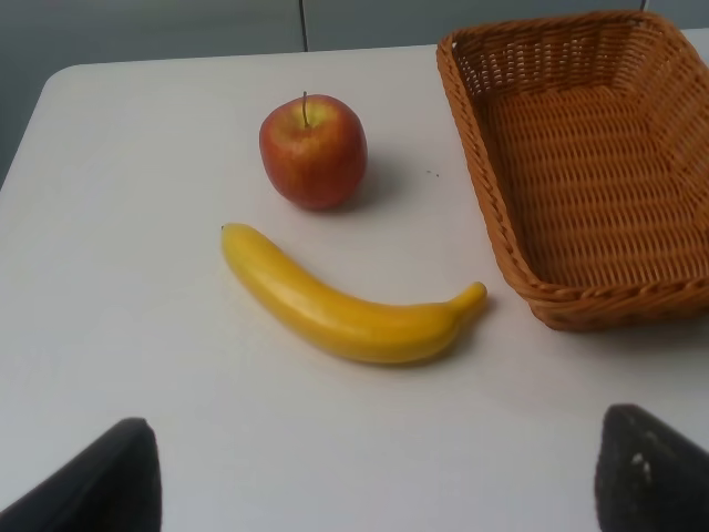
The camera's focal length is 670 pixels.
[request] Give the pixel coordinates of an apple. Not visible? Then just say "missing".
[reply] (314, 151)
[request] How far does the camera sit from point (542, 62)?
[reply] 56.9cm
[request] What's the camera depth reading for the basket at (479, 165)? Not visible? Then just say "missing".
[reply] 45.3cm
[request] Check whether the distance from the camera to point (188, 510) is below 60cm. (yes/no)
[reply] yes
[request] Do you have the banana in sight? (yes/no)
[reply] yes
